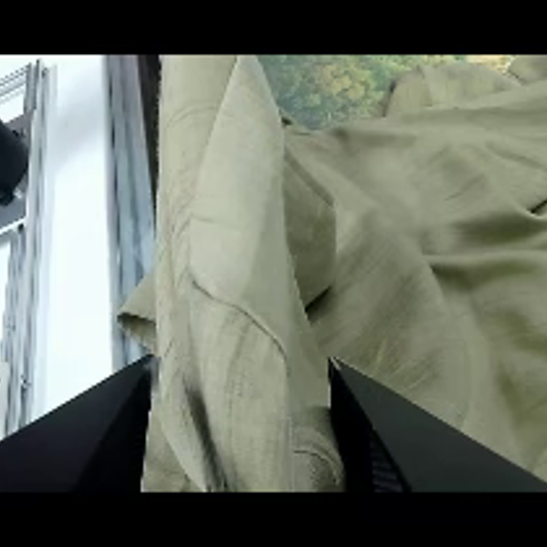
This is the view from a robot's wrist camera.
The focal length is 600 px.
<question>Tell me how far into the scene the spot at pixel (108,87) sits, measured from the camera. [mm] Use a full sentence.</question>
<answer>From where the picture was taken, the spot at pixel (108,87) is about 723 mm away.</answer>
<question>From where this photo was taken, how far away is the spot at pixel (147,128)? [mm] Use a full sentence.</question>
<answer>The depth at the spot at pixel (147,128) is 637 mm.</answer>
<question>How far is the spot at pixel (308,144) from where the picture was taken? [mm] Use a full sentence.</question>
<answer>The spot at pixel (308,144) has a depth from the camera of 517 mm.</answer>
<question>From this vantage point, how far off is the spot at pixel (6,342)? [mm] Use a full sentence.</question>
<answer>Looking through the camera, the spot at pixel (6,342) is about 509 mm away.</answer>
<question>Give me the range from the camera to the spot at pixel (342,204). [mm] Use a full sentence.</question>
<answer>The spot at pixel (342,204) has a depth from the camera of 439 mm.</answer>
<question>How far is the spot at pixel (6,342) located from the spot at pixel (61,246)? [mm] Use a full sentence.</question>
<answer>The 3D distance between the spot at pixel (6,342) and the spot at pixel (61,246) comes to 110 mm.</answer>
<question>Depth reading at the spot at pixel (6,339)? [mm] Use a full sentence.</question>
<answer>From the lens, the spot at pixel (6,339) is about 511 mm away.</answer>
